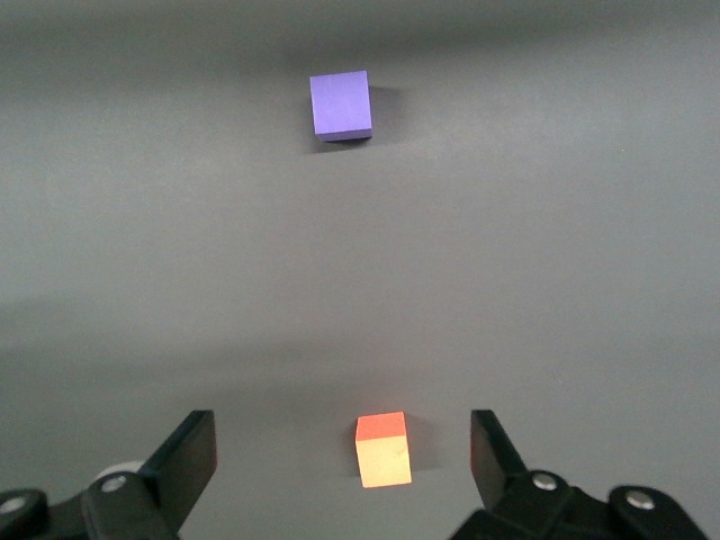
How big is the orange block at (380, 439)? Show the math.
Physical size: about 8.3 cm
Opposite edges: (378, 414), (386, 484)
Apparent size = sqrt((386 - 378)^2 + (484 - 414)^2) = 70 px
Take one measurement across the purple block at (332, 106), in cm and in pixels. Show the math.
Physical size: about 5.9 cm
Opposite edges: (313, 109), (369, 103)
Apparent size = sqrt((369 - 313)^2 + (109 - 103)^2) = 56 px
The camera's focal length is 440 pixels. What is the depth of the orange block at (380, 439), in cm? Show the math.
Distance from the camera = focal length * physical size / apparent size = 440 * 8.3 / 70 = 52.2 cm
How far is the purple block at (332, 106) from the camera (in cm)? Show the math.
Distance from the camera = focal length * physical size / apparent size = 440 * 5.9 / 56 = 46.4 cm
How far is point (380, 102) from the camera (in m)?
0.509
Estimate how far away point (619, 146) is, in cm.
50.4
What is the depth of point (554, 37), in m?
0.490
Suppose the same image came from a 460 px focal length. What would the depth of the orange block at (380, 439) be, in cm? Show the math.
Distance from the camera = focal length * physical size / apparent size = 460 * 8.3 / 70 = 54.5 cm
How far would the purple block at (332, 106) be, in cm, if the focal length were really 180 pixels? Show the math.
Distance from the camera = focal length * physical size / apparent size = 180 * 5.9 / 56 = 19.0 cm
